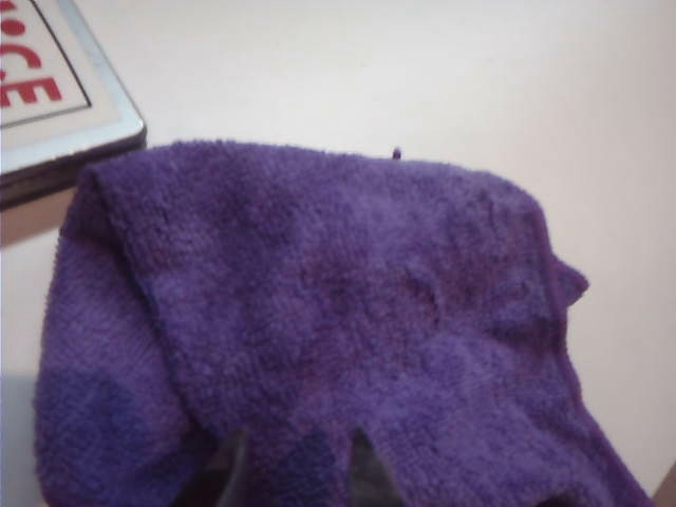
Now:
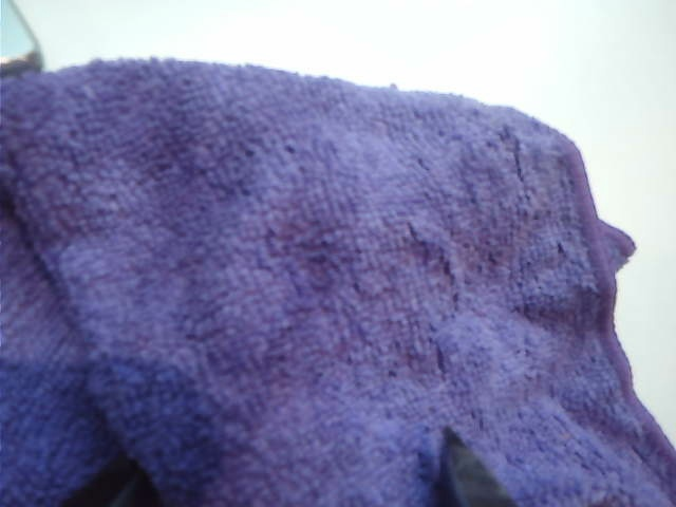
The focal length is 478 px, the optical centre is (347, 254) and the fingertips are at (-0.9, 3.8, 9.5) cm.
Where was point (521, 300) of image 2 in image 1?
[491, 324]
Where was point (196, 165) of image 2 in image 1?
[251, 220]
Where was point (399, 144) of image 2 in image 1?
[399, 204]
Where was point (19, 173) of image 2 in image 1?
[129, 227]
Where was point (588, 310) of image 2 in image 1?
[545, 334]
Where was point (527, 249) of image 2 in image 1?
[497, 285]
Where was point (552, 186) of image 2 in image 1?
[519, 237]
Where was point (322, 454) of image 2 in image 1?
[339, 431]
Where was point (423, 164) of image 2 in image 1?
[417, 220]
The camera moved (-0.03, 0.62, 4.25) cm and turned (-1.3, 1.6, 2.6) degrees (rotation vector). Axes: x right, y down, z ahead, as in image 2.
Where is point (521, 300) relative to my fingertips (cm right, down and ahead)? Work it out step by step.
Same point in image 1: (491, 324)
Lens distortion: small
With the camera's turn undone = (491, 324) rotated by (1.3, -1.6, -2.6) degrees = (479, 306)
Disparity in x = 479 - 521 = -42 px
Pixels from centre = 479 - 347 = 132 px
Depth = (focal length * move right - pixels from centre * move ahead) / disparity = (478 * (-0.03) - 132 * 4.25) / (-42) = (-14.34 - 561) / (-42) = -575.34 / (-42) = 13.7 cm
Right of the camera = (x - centre x) * depth / focal length = (521 - 347) * 13.7 / 478 = 5.0 cm
Down from the camera = (y - centre y) * depth / focal length = (300 - 254) * 13.7 / 478 = 1.3 cm
Offset = (right, down, depth) - fingertips = (5.0, 1.3, 13.7) - (-0.9, 3.8, 9.5) = (5.9, -2.5, 4.2) cm
Between the fingers? no
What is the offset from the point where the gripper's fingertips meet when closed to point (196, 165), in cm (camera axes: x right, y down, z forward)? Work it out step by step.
Same point in image 1: (251, 220)
Lens distortion: small
With the camera's turn undone = (251, 220) rotated by (1.3, -1.6, -2.6) degrees = (235, 214)
Disparity in y = 214 - 165 = 49 px
Pixels from centre = 214 - 254 = -40 px
Depth = (focal length * move down - pixels from centre * move ahead) / disparity = (478 * 0.62 - (-40) * 4.25) / 49 = (296.36 - (-170)) / 49 = 466.36 / 49 = 9.5 cm
Right of the camera = (x - centre x) * depth / focal length = (196 - 347) * 9.5 / 478 = -3.0 cm
Down from the camera = (y - centre y) * depth / focal length = (165 - 254) * 9.5 / 478 = -1.8 cm
Offset = (right, down, depth) - fingertips = (-3.0, -1.8, 9.5) - (-0.9, 3.8, 9.5) = (-2.1, -5.6, 0.0) cm
Between the fingers? no
